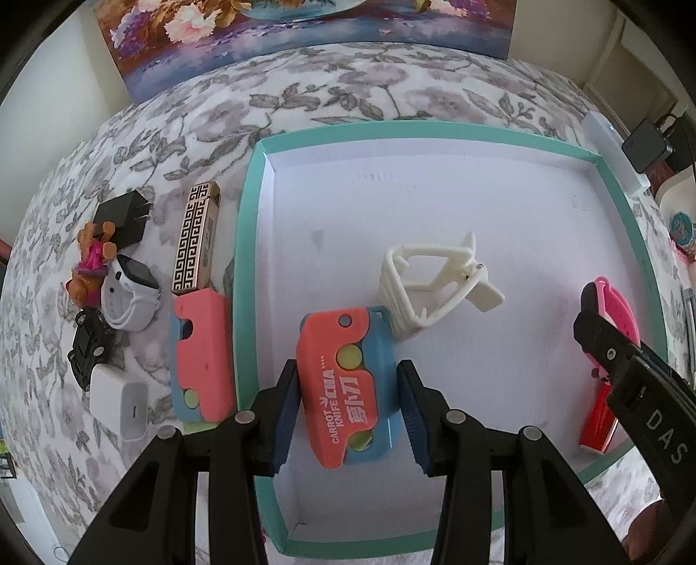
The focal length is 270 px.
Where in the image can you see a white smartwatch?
[130,296]

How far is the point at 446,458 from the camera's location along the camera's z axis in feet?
0.203

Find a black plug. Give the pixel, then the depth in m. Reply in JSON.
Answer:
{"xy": [124, 217], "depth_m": 0.144}

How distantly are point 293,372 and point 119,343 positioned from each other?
0.153 m

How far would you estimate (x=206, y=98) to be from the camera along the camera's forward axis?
21.3 cm

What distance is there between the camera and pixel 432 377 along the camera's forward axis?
0.415 feet

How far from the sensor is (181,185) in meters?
0.175

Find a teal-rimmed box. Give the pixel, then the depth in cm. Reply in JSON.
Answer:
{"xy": [245, 243], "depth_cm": 12.5}

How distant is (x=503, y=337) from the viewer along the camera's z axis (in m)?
0.128

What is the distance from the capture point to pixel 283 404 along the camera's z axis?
8.5 cm

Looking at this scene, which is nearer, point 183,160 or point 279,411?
point 279,411

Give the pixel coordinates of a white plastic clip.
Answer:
(426, 286)

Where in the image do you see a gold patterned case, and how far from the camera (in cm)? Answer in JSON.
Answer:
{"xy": [195, 239], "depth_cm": 14.3}

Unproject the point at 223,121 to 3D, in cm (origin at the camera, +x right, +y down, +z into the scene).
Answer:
(-11.7, -16.8, 19.2)

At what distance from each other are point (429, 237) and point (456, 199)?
0.036m

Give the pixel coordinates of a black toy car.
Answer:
(88, 347)

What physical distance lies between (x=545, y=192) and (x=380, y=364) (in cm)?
18.0

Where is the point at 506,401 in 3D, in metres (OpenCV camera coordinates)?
(0.088, 0.056, 0.119)

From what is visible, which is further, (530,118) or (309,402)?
(530,118)

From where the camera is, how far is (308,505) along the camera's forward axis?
0.113 metres

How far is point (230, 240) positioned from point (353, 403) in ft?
0.405

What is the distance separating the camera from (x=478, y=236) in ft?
0.472
